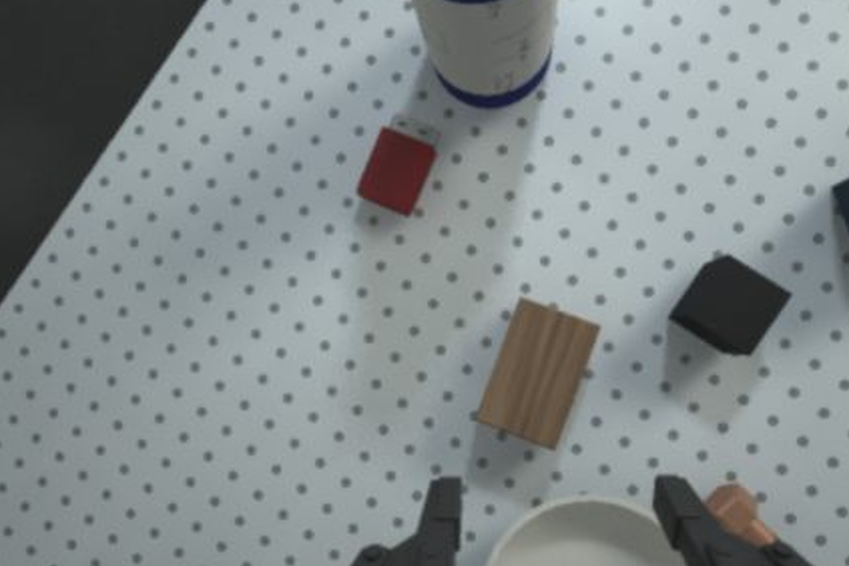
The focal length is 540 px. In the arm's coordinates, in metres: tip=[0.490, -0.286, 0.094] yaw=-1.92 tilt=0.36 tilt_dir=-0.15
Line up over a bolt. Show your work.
Bolt: pixel (739, 514)
Spot straight below the gripper: (546, 443)
Error right in the image ≈ 0.077 m
Error up in the image ≈ -0.025 m
Image right, in the arm's axes = (cos(yaw), sin(yaw)) = (cos(-1.92), sin(-1.92)) = (-0.342, -0.940)
Image up, in the arm's axes = (-sin(yaw), cos(yaw)) = (0.940, -0.342)
Move = error right * image right + error up * image up = 0.077 * (-0.342, -0.940) + (-0.025) * (0.940, -0.342) = (-0.050, -0.064) m
New position = tip + move = (0.490, -0.286) + (-0.050, -0.064) = (0.440, -0.350) m
Length of the move = sqrt((-0.050)^2 + (-0.064)^2) = 0.081 m
Lined up before the move (within 0.02 m)? 0.081 >= 0.02, so no
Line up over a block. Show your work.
Block: pixel (536, 372)
Spot straight below the gripper: (546, 443)
Error right in the image ≈ -0.005 m
Error up in the image ≈ 0.034 m
Image right, in the arm's axes = (cos(yaw), sin(yaw)) = (cos(-1.92), sin(-1.92)) = (-0.342, -0.940)
Image up, in the arm's axes = (-sin(yaw), cos(yaw)) = (0.940, -0.342)
Move = error right * image right + error up * image up = -0.005 * (-0.342, -0.940) + 0.034 * (0.940, -0.342) = (0.034, -0.007) m
New position = tip + move = (0.490, -0.286) + (0.034, -0.007) = (0.524, -0.293) m
Length of the move = sqrt(0.034^2 + (-0.007)^2) = 0.035 m
Lined up before the move (within 0.02 m)? 0.035 >= 0.02, so no
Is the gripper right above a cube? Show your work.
Cube: pixel (729, 306)
Spot straight below the gripper: (546, 443)
Error right in the image ≈ 0.072 m
Error up in the image ≈ 0.060 m
Image right, in the arm's axes = (cos(yaw), sin(yaw)) = (cos(-1.92), sin(-1.92)) = (-0.342, -0.940)
Image up, in the arm's axes = (-sin(yaw), cos(yaw)) = (0.940, -0.342)
Move = error right * image right + error up * image up = 0.072 * (-0.342, -0.940) + 0.060 * (0.940, -0.342) = (0.032, -0.088) m
New position = tip + move = (0.490, -0.286) + (0.032, -0.088) = (0.522, -0.374) m
Length of the move = sqrt(0.032^2 + (-0.088)^2) = 0.094 m
Lined up (within 0.02 m)? 0.094 >= 0.02, so no
